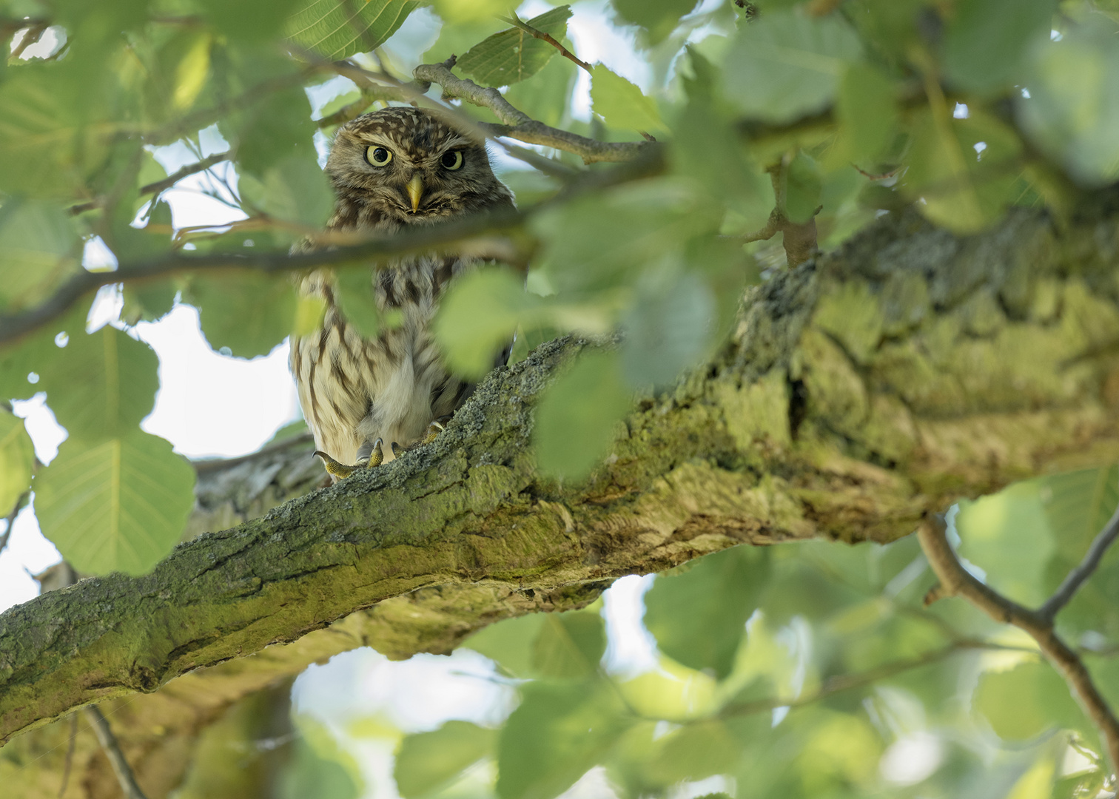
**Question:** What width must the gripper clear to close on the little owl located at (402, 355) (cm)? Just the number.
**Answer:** 11.1

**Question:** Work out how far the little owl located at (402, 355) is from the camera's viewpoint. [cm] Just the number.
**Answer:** 72.9

